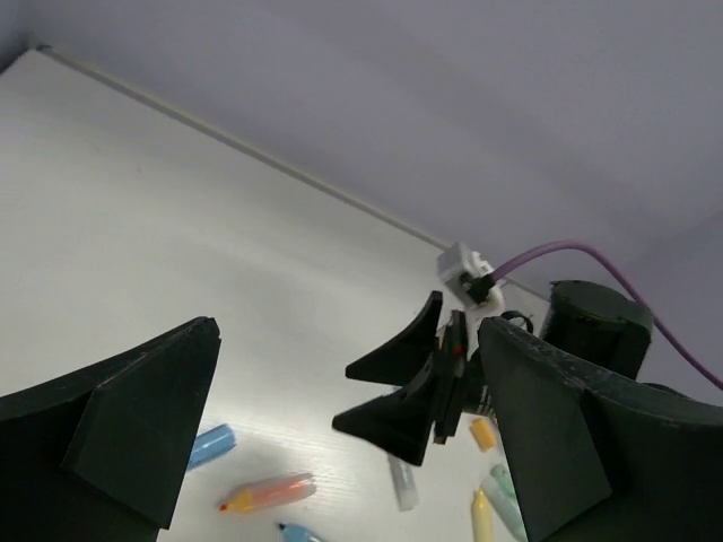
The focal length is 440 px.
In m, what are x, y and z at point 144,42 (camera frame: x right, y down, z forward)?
(-0.322, -0.343, 0.637)

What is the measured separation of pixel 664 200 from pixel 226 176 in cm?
83.3

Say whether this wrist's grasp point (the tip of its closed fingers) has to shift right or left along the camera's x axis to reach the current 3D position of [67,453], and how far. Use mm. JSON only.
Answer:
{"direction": "left", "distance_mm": 46}

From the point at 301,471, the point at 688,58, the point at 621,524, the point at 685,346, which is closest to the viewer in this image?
the point at 621,524

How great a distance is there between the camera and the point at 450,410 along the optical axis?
0.330 metres

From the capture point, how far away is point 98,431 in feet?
0.279

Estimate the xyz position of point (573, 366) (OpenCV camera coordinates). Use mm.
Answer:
(46, 19, 96)

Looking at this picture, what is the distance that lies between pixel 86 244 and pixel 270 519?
0.356 metres

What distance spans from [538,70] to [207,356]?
2.328 feet

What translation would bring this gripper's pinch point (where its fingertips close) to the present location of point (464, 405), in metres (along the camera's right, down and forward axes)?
(0.082, 0.082, 0.187)

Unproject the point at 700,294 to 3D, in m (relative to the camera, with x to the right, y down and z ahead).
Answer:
(0.662, 0.033, 0.860)

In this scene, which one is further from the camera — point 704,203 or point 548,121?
point 704,203

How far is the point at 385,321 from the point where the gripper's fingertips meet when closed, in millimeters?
548

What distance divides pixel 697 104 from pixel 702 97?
11 mm

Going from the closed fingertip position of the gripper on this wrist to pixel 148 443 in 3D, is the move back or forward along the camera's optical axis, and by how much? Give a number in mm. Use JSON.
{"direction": "back", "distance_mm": 45}

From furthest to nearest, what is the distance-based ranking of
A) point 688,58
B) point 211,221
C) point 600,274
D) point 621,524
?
point 600,274 > point 688,58 > point 211,221 > point 621,524

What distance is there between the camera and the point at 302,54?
0.654 meters

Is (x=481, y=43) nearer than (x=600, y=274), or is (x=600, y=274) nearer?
(x=481, y=43)

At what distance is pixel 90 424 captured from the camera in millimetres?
83

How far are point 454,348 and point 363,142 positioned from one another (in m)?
0.533

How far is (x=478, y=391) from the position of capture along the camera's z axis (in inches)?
13.14

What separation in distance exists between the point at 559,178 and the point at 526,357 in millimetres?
820

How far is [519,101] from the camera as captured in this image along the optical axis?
2.334 ft

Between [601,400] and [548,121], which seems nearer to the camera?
[601,400]

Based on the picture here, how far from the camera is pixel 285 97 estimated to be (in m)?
0.704

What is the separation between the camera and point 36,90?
1.844 ft

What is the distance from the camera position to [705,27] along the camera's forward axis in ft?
2.064
